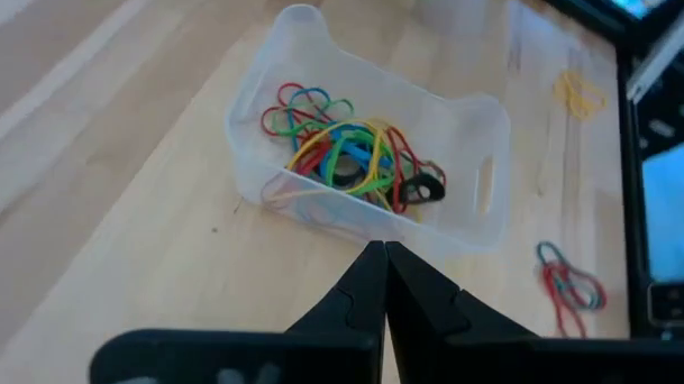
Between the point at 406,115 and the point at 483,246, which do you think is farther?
the point at 406,115

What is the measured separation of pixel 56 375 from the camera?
0.659 ft

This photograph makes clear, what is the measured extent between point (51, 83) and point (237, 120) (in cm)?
13.3

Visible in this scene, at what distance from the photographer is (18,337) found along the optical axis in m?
0.202

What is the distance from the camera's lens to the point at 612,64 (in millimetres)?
556

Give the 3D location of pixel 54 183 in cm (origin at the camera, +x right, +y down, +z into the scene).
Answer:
(-19.1, -0.6, 23.8)

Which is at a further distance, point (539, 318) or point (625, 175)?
point (625, 175)

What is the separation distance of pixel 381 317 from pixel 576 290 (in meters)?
0.374

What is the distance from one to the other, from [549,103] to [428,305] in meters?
0.483

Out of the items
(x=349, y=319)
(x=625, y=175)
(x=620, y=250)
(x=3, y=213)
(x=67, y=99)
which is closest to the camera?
(x=349, y=319)

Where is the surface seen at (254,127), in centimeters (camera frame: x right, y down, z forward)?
(-7.3, -5.4, 30.3)

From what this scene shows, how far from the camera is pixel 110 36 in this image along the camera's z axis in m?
0.293

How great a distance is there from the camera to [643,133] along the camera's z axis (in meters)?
0.668

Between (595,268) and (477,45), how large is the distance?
0.292 metres

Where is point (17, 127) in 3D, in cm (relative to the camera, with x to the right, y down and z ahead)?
(-22.0, -4.4, 24.4)

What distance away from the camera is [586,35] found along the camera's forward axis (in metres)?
0.563

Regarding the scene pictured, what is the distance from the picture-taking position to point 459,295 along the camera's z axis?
0.071 meters

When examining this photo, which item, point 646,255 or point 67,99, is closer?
point 67,99

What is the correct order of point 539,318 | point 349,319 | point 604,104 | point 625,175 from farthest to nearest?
point 604,104 > point 625,175 > point 539,318 > point 349,319

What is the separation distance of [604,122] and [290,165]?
1.463 ft

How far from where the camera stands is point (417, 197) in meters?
0.312

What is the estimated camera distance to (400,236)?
262mm

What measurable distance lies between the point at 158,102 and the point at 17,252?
13.7 cm
